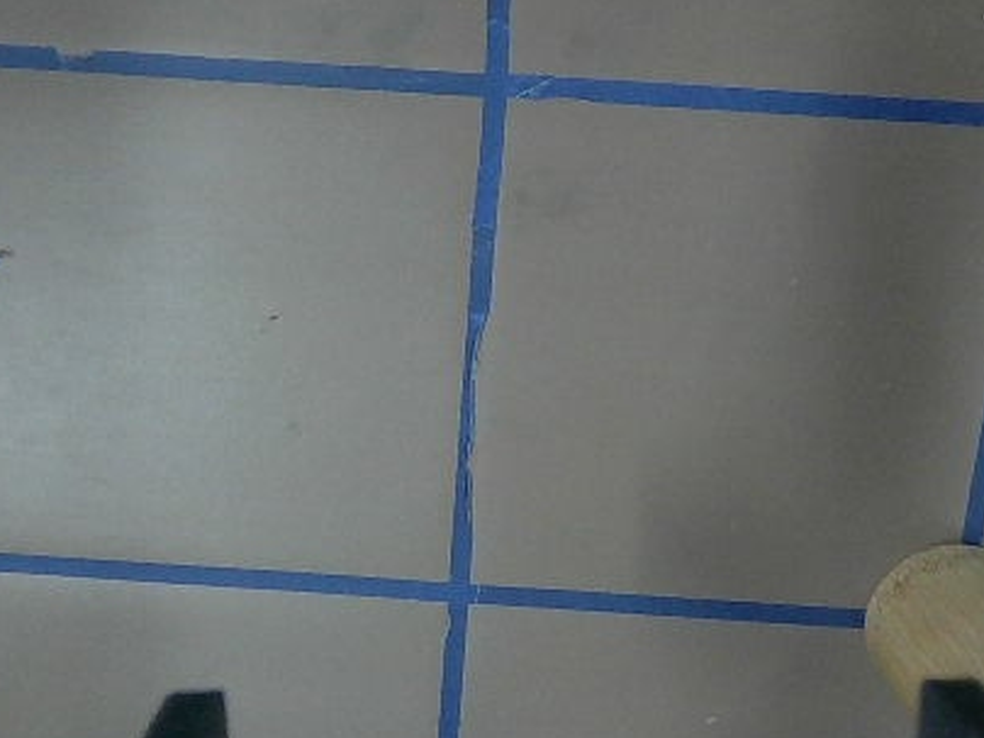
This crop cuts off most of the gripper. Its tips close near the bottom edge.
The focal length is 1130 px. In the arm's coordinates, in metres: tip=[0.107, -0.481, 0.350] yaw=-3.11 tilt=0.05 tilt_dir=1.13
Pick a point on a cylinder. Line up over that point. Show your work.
Cylinder: at (951, 617)
Going straight down, the gripper lands at: (527, 310)
Gap right in the picture ~ 0.176 m
Gap up in the picture ~ -0.127 m
Picture right, in the arm's axes = (cos(yaw), sin(yaw)) = (cos(-3.11), sin(-3.11)) = (-1.000, -0.032)
Picture up, in the arm's axes = (-sin(yaw), cos(yaw)) = (0.032, -1.000)
Move = gap right * picture right + gap up * picture up = 0.176 * (-1.000, -0.032) + (-0.127) * (0.032, -1.000) = (-0.180, 0.121) m
Goal = tip + move = (0.107, -0.481) + (-0.180, 0.121) = (-0.073, -0.360) m
Length of the move = sqrt((-0.180)**2 + 0.121**2) = 0.217 m
Lined up already (within 0.02 m)? 0.217 >= 0.02, so no
